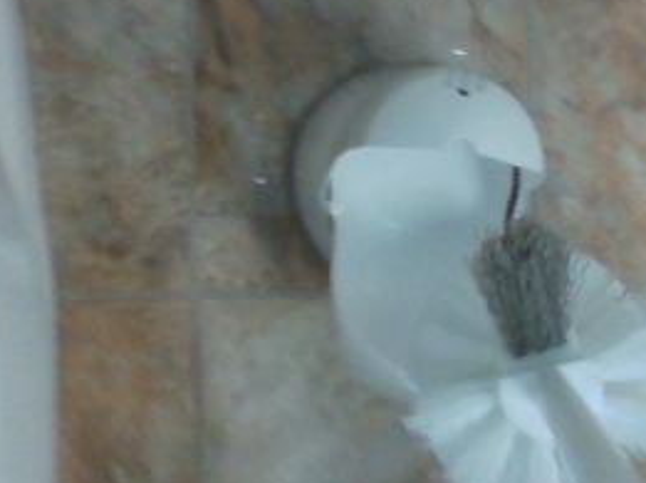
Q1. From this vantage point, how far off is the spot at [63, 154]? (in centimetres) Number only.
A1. 85.8

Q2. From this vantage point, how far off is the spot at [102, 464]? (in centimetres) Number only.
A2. 85.8

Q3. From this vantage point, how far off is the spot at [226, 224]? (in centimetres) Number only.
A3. 86.1

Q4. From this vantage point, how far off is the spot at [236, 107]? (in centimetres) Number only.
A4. 86.2

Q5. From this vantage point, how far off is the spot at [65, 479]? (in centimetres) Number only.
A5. 85.7

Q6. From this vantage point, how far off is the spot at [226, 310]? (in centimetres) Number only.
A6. 86.1

